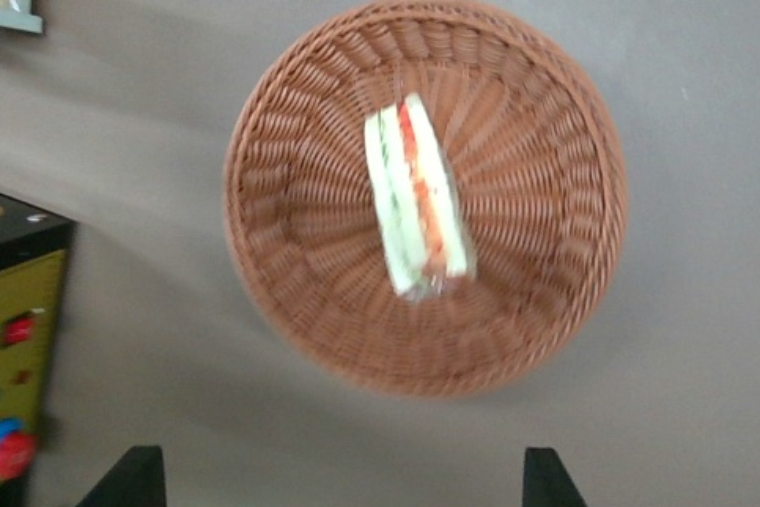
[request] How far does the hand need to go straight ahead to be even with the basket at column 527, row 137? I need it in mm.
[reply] around 314mm
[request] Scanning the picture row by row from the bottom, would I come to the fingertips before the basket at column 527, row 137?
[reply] yes
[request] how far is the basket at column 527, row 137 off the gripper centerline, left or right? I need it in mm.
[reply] right by 114mm
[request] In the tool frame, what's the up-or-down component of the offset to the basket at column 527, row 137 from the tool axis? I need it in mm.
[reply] up by 93mm
